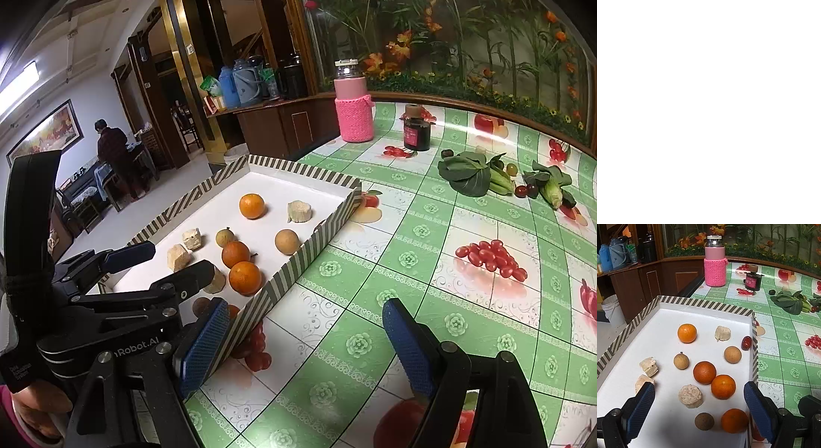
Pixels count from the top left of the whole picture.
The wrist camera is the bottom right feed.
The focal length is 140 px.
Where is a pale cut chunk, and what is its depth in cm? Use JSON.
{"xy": [690, 396], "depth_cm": 16.2}
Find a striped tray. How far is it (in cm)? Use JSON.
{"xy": [703, 303], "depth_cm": 29.4}
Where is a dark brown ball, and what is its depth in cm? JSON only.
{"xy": [704, 421], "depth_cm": 14.2}
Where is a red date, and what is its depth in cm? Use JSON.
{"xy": [746, 343], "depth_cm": 23.2}
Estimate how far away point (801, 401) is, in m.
0.08
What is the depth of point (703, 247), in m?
1.06
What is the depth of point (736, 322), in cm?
29.5
